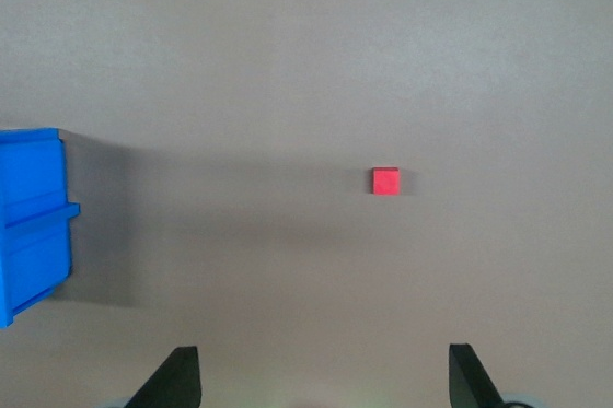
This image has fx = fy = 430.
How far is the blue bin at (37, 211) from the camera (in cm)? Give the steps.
True size ≈ 25.0 cm
Edge pixels: (39, 129), (39, 300)
Size in pixels = 300 − 129 = 171 px
Depth = focal length × true size / size in pixels = 430 × 25.0 / 171 = 62.9 cm
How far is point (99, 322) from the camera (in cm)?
70.8
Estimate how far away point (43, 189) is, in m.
0.603
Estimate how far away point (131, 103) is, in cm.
62.5
